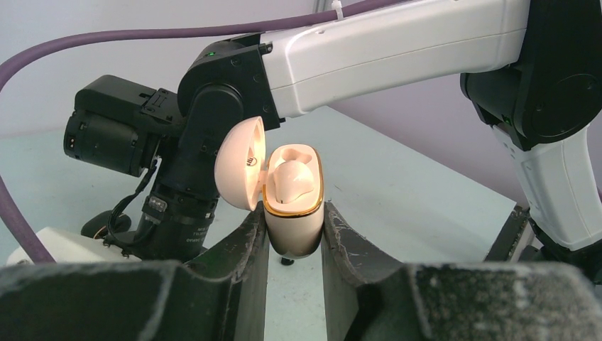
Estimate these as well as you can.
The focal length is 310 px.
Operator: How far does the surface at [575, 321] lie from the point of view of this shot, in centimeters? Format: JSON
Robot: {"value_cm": 3.1}
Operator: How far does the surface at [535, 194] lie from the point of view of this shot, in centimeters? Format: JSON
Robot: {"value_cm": 31.6}
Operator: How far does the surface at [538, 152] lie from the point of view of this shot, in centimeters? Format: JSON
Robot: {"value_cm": 26.9}
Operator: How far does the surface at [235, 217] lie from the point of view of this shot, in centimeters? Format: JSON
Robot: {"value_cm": 47.7}
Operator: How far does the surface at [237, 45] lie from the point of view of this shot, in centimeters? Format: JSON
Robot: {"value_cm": 22.1}
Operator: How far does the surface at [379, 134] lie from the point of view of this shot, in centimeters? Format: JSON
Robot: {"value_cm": 84.0}
